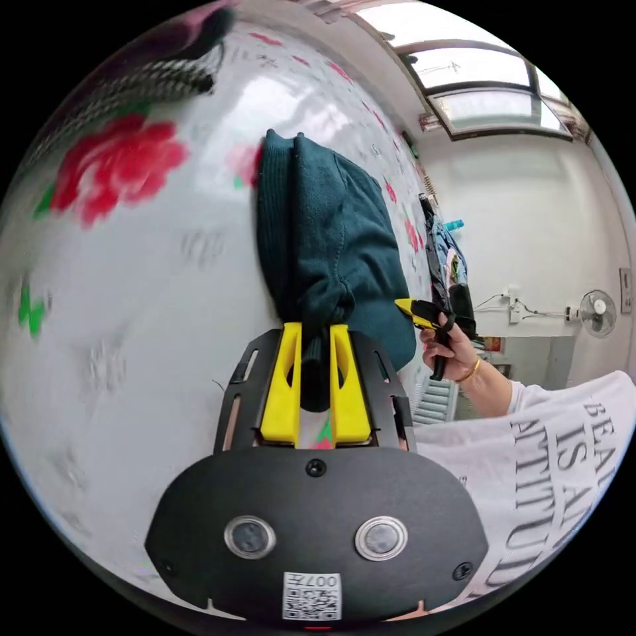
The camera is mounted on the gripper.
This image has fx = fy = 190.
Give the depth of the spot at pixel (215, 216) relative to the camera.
~113 millimeters.
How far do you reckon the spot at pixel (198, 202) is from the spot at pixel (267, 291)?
~90 millimeters.
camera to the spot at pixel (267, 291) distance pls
~147 millimeters.
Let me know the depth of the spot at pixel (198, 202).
~101 millimeters.
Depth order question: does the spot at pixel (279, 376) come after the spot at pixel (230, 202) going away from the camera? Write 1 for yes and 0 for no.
0
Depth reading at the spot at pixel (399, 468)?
~44 millimeters.
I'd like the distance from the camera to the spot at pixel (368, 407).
~71 millimeters.
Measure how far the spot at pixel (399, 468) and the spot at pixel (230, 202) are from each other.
~186 millimeters.
